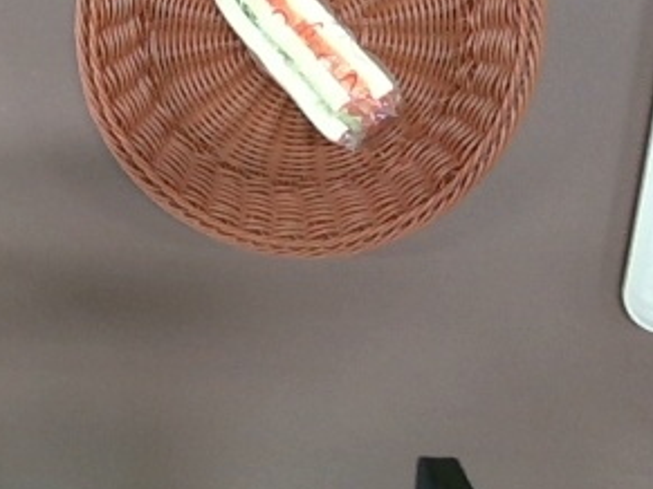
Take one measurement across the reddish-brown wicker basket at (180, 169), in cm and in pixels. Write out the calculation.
Physical size ≈ 28.8 cm
Edges: (77, 20), (544, 20)
Apparent size = 544 − 77 = 467 px
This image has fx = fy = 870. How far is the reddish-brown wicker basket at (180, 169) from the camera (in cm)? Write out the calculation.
Depth = focal length × physical size ÷ apparent size = 870 × 28.8 ÷ 467 = 53.7 cm
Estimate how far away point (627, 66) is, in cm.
59.0
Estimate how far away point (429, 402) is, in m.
0.67
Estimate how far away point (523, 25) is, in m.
0.53
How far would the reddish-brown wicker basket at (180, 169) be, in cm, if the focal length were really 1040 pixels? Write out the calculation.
Depth = focal length × physical size ÷ apparent size = 1040 × 28.8 ÷ 467 = 64.1 cm
